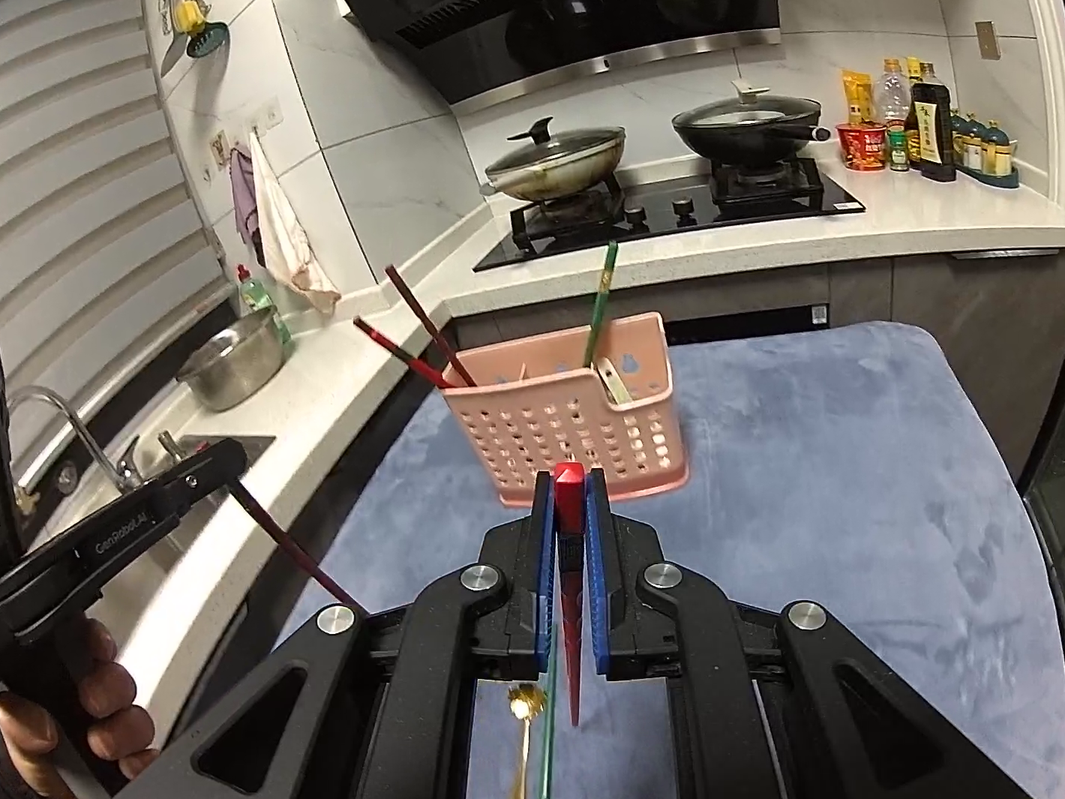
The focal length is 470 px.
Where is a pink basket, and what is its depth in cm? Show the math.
Location: (520, 425)
Edge pixels: (468, 438), (672, 399)
Size in the image = √((672 − 468)² + (438 − 399)²) = 208 px
Actual size ≈ 17.5 cm
Depth = focal length × actual size ÷ size in the image = 470 × 17.5 ÷ 208 = 39.5 cm
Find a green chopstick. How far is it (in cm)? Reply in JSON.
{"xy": [598, 319], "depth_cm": 36.8}
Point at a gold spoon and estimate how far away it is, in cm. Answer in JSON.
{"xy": [528, 699], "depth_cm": 26.3}
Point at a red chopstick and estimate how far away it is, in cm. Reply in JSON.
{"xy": [399, 282], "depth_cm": 36.7}
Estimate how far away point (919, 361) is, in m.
0.413
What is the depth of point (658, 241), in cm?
76.6
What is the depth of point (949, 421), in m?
0.339
